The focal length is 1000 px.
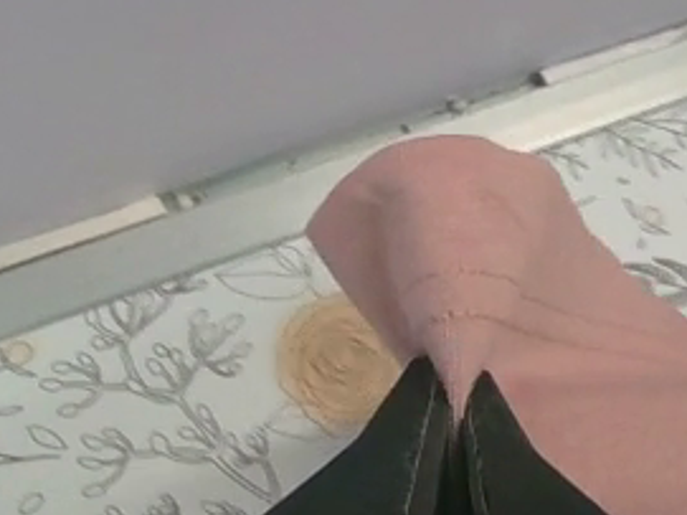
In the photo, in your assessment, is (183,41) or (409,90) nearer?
(183,41)

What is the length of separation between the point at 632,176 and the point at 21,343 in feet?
0.59

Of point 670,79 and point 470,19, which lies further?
point 670,79

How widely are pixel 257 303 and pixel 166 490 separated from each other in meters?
0.06

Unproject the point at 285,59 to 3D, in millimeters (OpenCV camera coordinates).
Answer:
(-15, -53, 270)

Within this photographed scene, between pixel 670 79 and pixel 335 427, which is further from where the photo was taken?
pixel 670 79

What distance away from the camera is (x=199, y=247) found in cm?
29.3

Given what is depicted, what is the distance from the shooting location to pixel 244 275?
0.28 metres

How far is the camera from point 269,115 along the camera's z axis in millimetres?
288

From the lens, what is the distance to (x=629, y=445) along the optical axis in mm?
241

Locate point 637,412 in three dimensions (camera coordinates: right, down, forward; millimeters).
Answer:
(75, 39, 245)

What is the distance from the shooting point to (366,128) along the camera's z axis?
30.6 centimetres

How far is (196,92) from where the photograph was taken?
0.27 m

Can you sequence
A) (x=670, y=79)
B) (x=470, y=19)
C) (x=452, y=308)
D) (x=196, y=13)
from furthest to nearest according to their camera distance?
(x=670, y=79)
(x=470, y=19)
(x=196, y=13)
(x=452, y=308)

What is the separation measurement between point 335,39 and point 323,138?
41 mm

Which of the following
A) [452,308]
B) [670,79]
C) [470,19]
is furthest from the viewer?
[670,79]

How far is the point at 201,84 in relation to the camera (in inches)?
10.58

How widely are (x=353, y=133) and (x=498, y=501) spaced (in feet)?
0.73

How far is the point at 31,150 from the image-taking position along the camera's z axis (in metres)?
0.27

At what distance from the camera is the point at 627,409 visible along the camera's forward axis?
0.806 ft

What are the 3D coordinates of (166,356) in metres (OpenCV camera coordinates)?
(-0.047, 0.027, 0.276)

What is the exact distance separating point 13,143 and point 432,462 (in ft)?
0.64

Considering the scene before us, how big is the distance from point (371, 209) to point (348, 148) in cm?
13.4
